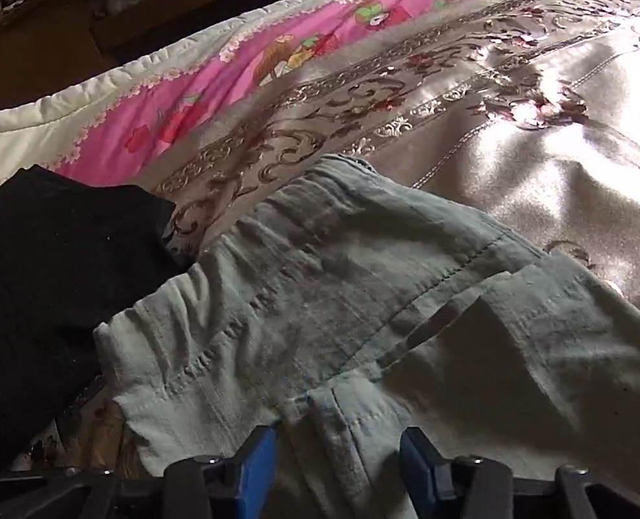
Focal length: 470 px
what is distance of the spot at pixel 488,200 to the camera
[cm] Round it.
24 centimeters
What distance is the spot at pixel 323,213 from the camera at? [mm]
229 millimeters
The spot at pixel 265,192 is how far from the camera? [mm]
300 millimeters
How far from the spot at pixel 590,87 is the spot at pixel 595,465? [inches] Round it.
12 inches
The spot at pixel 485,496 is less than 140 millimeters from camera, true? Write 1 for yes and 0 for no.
1
